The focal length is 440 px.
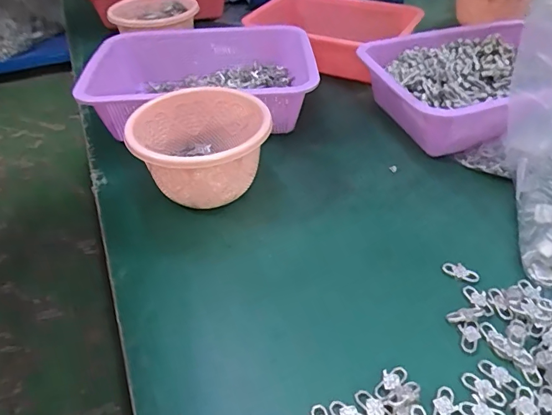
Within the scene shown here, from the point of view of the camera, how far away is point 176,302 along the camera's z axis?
15.54 inches

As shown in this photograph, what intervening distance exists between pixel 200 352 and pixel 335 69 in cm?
52.1

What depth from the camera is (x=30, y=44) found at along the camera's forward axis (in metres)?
2.047

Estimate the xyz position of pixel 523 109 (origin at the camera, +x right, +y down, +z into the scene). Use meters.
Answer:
(0.260, -0.103, 0.463)

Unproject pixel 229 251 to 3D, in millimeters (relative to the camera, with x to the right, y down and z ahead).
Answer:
(-47, 43, 438)

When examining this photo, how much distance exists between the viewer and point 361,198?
490 mm

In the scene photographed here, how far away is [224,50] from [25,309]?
0.985m

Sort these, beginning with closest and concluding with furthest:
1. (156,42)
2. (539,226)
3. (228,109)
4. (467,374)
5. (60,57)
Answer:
(467,374) < (539,226) < (228,109) < (156,42) < (60,57)

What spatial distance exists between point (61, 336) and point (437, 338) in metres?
1.119

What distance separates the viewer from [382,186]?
50.8 centimetres

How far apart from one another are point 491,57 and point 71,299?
117.0 cm

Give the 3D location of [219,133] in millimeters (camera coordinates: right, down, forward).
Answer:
(-69, -90, 535)

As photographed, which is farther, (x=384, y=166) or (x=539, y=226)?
(x=384, y=166)

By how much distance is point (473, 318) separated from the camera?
0.368 meters

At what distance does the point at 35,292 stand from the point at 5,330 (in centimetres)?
11.9

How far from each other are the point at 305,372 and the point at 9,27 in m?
2.059

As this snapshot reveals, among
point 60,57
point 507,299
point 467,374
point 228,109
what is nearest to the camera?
point 467,374

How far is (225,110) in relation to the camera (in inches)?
20.33

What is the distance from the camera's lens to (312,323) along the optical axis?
0.370m

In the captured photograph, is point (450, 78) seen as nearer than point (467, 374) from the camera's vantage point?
No

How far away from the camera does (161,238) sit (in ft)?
1.517

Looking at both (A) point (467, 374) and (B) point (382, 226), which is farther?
(B) point (382, 226)

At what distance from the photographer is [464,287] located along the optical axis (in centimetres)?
39.8
